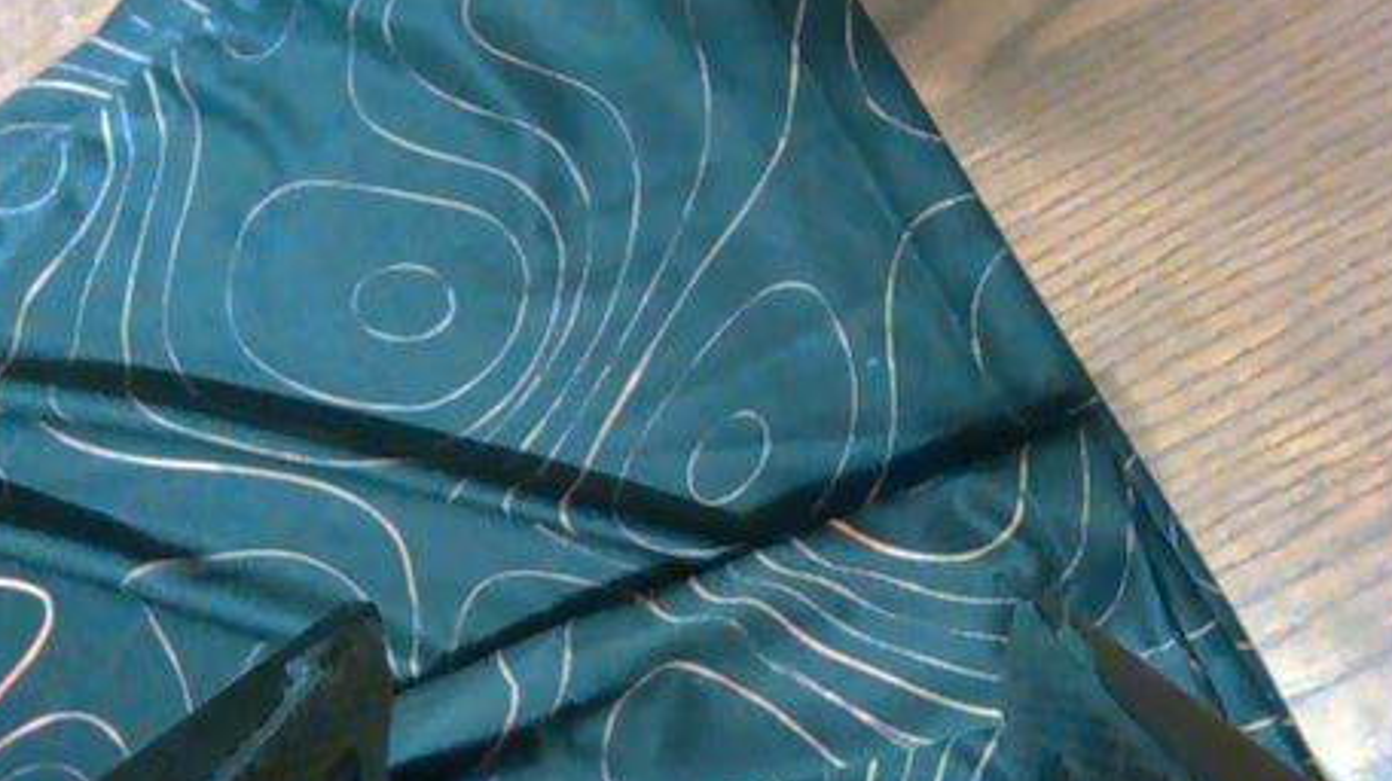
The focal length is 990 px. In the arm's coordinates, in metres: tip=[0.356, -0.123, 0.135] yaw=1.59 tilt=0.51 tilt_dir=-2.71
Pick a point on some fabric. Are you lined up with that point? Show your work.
Fabric: at (450, 294)
Spot straight below the gripper: (827, 486)
Error right in the picture ≈ -0.097 m
Error up in the picture ≈ 0.047 m
Picture right, in the arm's axes = (cos(yaw), sin(yaw)) = (cos(1.59), sin(1.59)) = (-0.019, 1.000)
Picture up, in the arm's axes = (-sin(yaw), cos(yaw)) = (-1.000, -0.019)
Move = error right × picture right + error up × picture up = -0.097 × (-0.019, 1.000) + 0.047 × (-1.000, -0.019) = (-0.045, -0.098) m
Target = tip + move = (0.356, -0.123) + (-0.045, -0.098) = (0.311, -0.221) m
Distance to move = √((-0.045)² + (-0.098)²) = 0.108 m
Lined up (within 0.02 m)? 0.108 ≥ 0.02, so no
